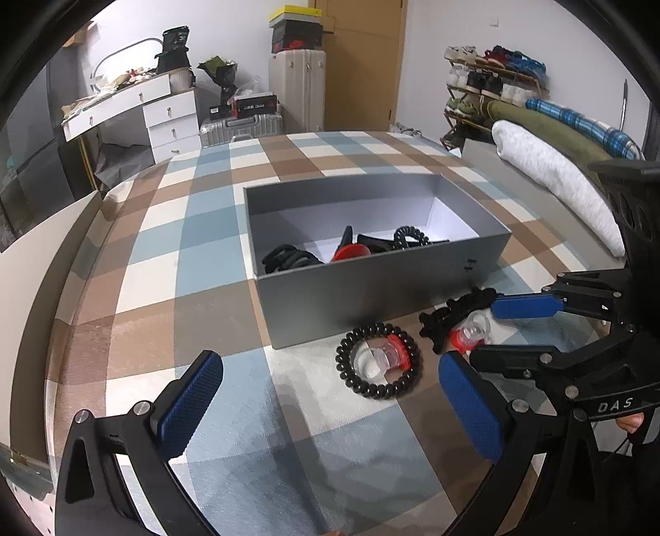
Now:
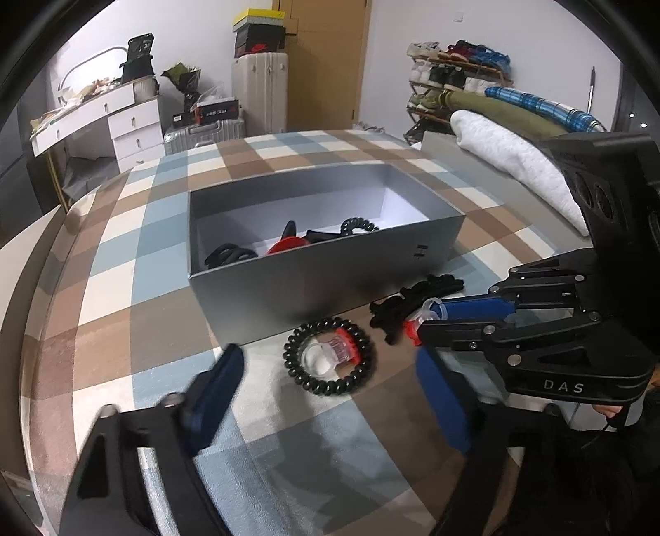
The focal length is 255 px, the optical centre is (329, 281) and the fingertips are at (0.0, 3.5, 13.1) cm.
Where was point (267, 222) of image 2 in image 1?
[319, 224]
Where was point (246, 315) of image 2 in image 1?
[305, 317]
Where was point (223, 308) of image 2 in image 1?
[285, 310]
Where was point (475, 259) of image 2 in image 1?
[514, 274]
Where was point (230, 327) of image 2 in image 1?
[288, 328]
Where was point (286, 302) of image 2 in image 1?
[343, 307]
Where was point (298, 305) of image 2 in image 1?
[354, 310]
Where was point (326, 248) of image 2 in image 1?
[387, 259]
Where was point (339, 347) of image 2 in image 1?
[391, 353]
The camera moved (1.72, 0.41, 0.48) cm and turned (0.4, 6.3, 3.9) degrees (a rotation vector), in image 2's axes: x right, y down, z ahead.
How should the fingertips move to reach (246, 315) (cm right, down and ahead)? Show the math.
In image 1: (305, 317)
Lens distortion: too large to triangulate
Depth by eye ~ 13.1 cm
Right of the camera ~ -4.5 cm
Down from the camera ~ 1.8 cm
From the fingertips = (right, down, depth) - fingertips = (-4.5, 1.8, 13.1) - (0.0, 3.5, 13.1) = (-4.5, -1.7, 0.0) cm
Between the fingers? maybe
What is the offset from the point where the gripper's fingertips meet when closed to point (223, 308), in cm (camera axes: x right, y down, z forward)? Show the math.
In image 1: (285, 310)
Lens distortion: too large to triangulate
Depth by eye ~ 12.0 cm
Right of the camera ~ -5.4 cm
Down from the camera ~ 1.4 cm
From the fingertips = (right, down, depth) - fingertips = (-5.4, 1.4, 12.0) - (0.0, 3.5, 13.1) = (-5.4, -2.1, -1.1) cm
Between the fingers? no
